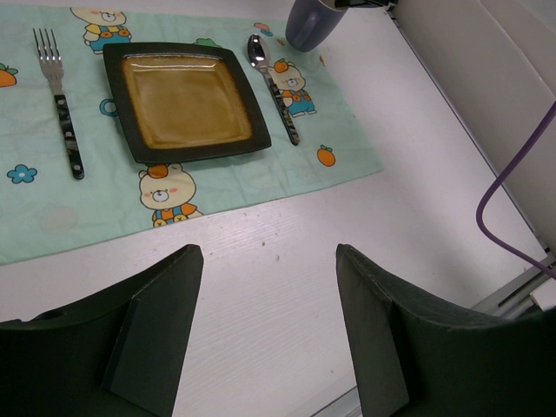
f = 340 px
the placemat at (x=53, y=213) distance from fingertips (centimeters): 32.7
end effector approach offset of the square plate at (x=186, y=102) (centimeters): 35.0
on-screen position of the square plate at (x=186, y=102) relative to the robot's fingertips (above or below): above
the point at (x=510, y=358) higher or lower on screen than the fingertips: lower
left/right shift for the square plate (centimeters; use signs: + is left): 12.8
